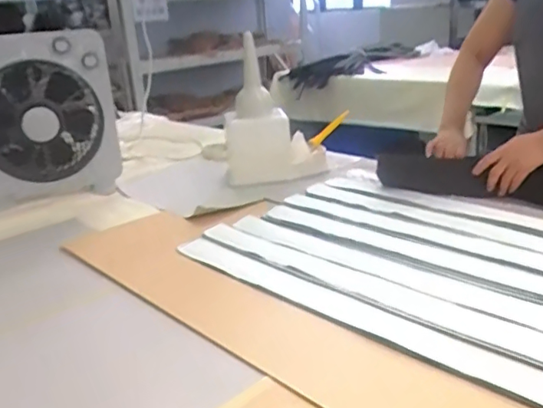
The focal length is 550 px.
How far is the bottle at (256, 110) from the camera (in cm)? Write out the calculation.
Edges: (249, 31), (259, 183)
Physical size ≈ 35.4 cm
Apparent size = sqrt((259 - 249)^2 + (183 - 31)^2) = 152 px
Depth = focal length * physical size / apparent size = 550 * 35.4 / 152 = 128.1 cm
